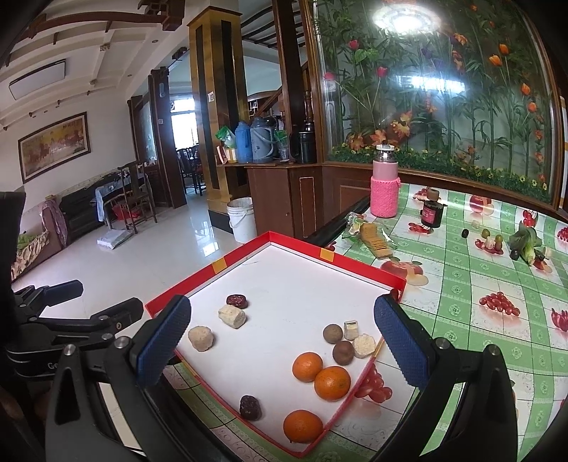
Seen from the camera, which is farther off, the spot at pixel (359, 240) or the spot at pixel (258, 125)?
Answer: spot at pixel (258, 125)
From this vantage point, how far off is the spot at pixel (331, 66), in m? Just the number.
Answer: 1.165
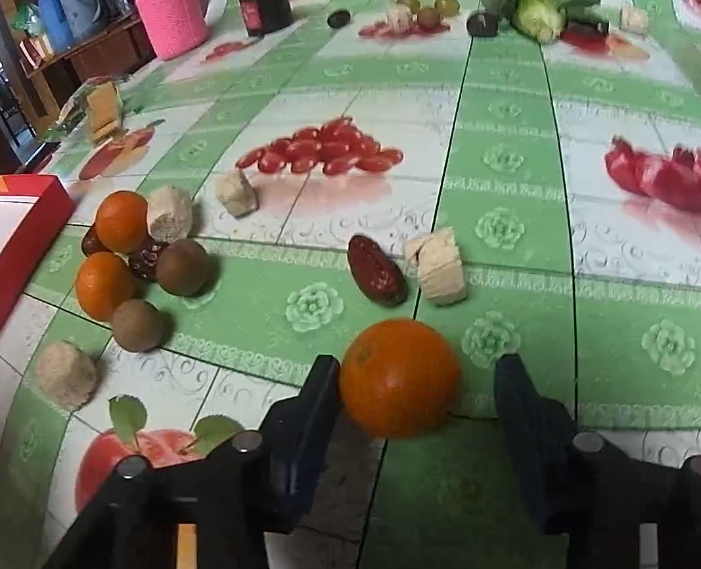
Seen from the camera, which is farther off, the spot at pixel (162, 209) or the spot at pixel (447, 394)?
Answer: spot at pixel (162, 209)
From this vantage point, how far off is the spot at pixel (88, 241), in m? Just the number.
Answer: 0.194
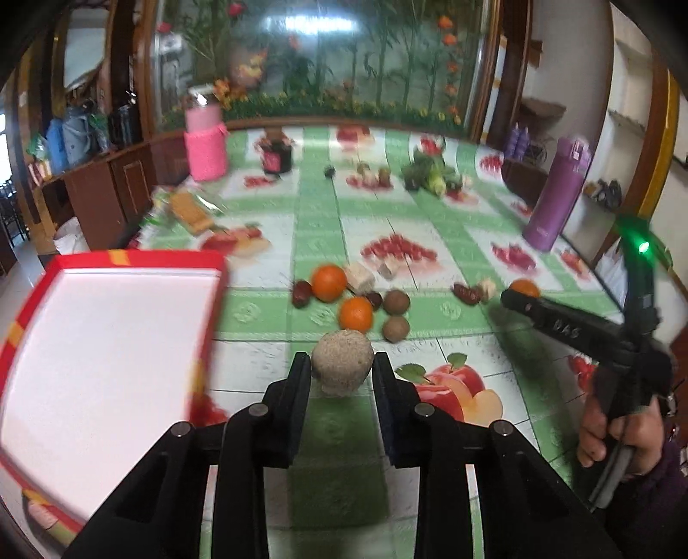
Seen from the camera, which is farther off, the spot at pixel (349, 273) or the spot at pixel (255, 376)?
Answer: spot at pixel (349, 273)
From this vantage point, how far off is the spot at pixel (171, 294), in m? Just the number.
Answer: 0.215
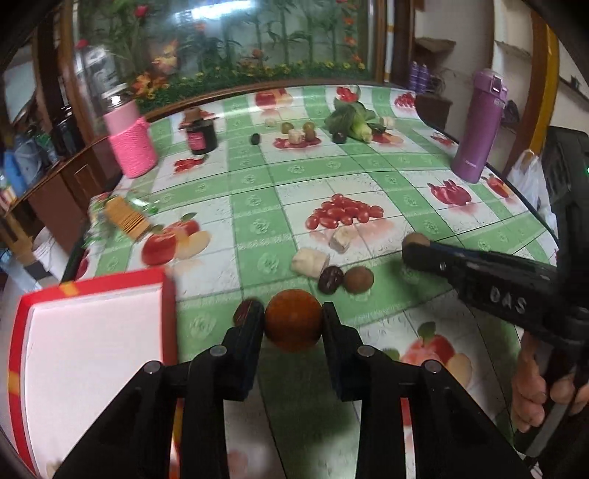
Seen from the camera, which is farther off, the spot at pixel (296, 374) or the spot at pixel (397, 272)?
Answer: spot at pixel (397, 272)
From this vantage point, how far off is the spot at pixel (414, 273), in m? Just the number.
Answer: 0.193
